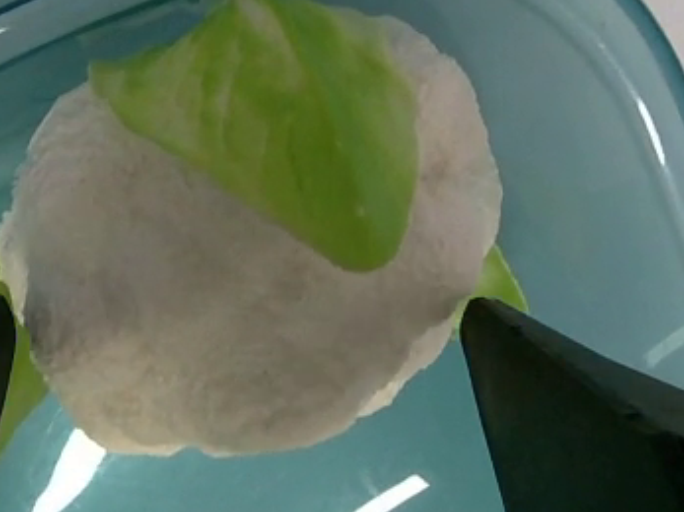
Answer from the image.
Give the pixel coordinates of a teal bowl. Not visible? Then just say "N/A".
(x=645, y=138)

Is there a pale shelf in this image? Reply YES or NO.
NO

